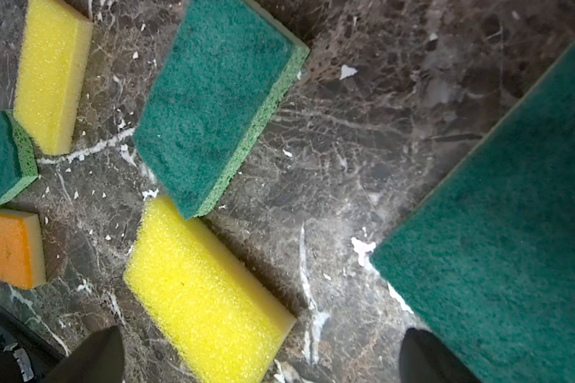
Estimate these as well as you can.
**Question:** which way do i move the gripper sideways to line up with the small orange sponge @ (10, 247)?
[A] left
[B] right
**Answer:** A

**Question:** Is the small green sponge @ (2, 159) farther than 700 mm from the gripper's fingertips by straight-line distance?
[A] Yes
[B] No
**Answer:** B

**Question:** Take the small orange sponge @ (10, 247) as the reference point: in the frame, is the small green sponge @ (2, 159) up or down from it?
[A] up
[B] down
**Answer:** A

